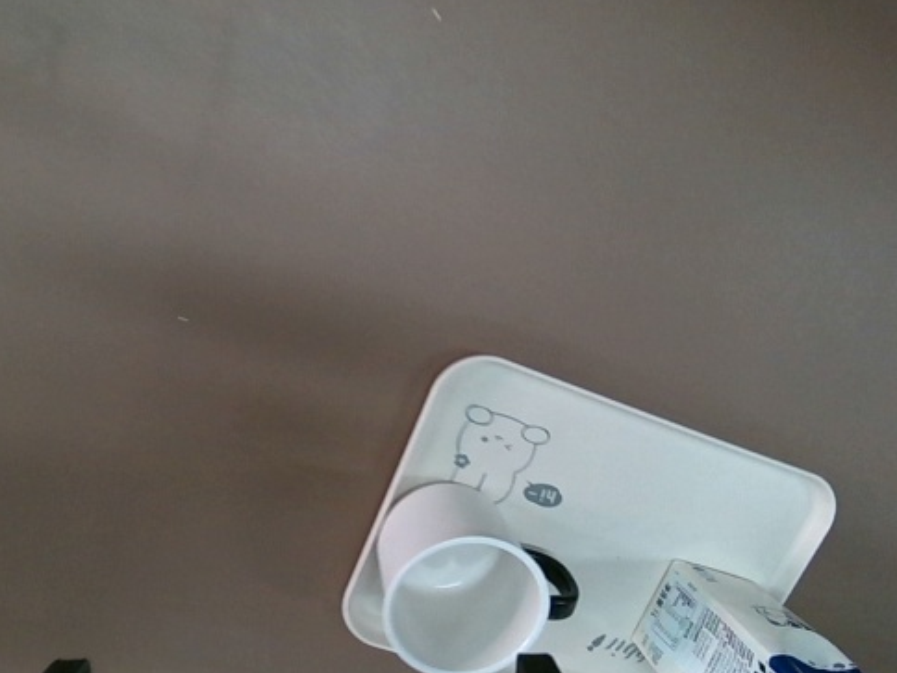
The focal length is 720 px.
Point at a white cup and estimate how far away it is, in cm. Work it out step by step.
Pixel: (466, 605)
Edges: (393, 507), (507, 664)
Apparent size = √((507 - 393)² + (664 - 507)²) = 194 px
Actual size ≈ 11.8 cm
Distance = focal length × actual size / apparent size = 720 × 11.8 / 194 = 43.8 cm
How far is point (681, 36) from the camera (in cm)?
40.5
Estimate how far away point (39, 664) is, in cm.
49.5
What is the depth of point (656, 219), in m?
0.436
